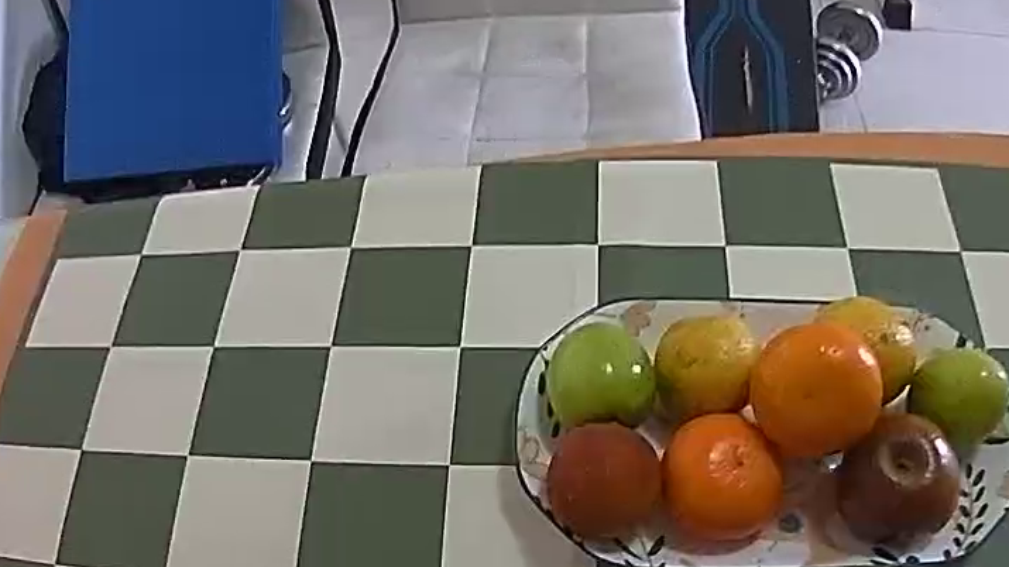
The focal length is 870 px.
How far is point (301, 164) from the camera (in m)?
0.98
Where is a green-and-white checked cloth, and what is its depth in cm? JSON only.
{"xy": [354, 461], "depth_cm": 45.6}
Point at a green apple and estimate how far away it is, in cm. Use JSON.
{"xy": [597, 373], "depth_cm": 42.3}
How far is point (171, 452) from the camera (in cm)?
45.6
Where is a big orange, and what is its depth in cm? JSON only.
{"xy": [817, 387], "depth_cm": 38.6}
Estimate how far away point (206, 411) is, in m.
0.47
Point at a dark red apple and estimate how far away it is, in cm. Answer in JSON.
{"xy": [898, 490], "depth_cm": 38.8}
